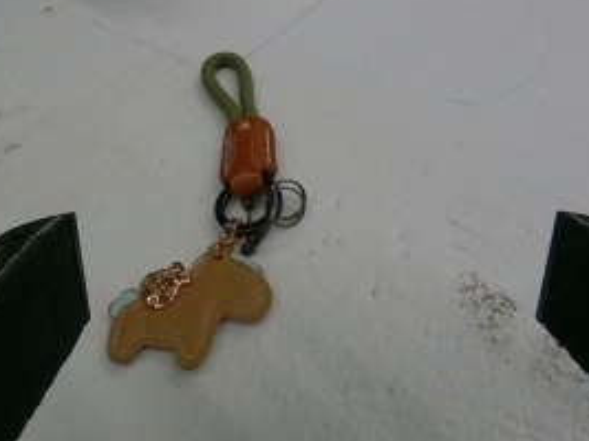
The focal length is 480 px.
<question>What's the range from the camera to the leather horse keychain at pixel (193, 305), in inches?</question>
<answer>6.4 in</answer>
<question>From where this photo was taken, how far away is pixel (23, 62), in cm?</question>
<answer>27.4 cm</answer>
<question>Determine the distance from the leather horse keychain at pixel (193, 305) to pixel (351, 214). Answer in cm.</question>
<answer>7.1 cm</answer>
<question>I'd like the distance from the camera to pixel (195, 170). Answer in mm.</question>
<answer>209 mm</answer>
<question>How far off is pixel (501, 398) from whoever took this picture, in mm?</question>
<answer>146 mm</answer>
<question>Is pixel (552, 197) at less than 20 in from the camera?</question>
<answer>yes</answer>
